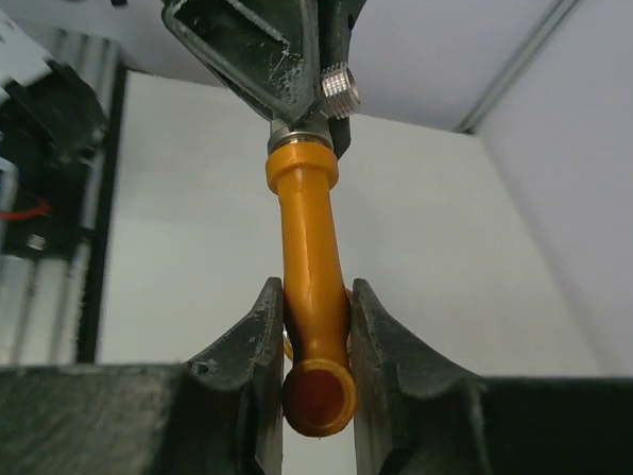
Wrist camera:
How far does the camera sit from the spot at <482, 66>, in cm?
~83.4 centimeters
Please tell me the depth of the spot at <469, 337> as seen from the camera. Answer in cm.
~57.8 centimeters
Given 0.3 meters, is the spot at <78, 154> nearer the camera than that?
no
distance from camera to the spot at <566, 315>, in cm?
~67.8 centimeters
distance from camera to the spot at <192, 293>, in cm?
~47.4 centimeters
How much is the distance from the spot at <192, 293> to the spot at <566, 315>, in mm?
~599 millimeters
